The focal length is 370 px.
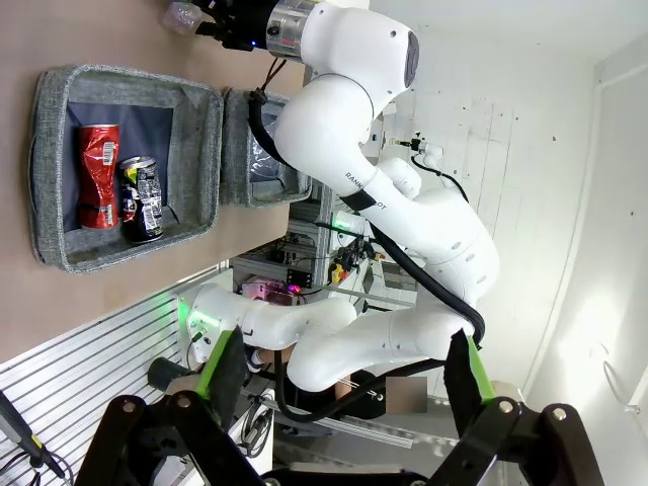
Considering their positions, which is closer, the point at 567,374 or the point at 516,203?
the point at 567,374

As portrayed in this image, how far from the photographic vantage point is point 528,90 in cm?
289.2

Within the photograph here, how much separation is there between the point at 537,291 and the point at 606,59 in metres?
2.399

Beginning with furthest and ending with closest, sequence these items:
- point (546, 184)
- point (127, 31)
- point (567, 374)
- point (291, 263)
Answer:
point (546, 184), point (567, 374), point (291, 263), point (127, 31)

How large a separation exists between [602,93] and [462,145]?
153.4cm

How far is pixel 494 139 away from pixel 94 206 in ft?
11.401

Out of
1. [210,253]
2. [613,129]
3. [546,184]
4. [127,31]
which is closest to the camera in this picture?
[127,31]

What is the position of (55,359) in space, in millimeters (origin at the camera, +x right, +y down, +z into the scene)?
(-481, 197, 497)

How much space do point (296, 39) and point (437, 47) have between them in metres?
3.351

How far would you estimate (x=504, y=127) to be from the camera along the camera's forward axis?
3078 mm

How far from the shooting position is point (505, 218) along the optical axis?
129.49 inches

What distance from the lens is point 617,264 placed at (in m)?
2.142

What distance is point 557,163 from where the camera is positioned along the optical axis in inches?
116.83

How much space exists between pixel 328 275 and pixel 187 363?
48.98 inches

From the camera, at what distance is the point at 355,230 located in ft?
6.559

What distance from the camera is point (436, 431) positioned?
3.604 m

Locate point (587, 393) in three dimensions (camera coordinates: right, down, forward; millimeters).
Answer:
(1954, 1101, 2136)

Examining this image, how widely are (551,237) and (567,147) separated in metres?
0.894

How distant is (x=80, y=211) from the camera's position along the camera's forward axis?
377 millimetres

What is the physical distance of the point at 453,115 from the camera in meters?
3.229

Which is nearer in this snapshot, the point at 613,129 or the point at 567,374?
the point at 613,129

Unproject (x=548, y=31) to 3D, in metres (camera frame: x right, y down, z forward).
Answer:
(1.880, -1.851, 2.364)

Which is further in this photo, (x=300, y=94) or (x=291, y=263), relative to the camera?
(x=291, y=263)
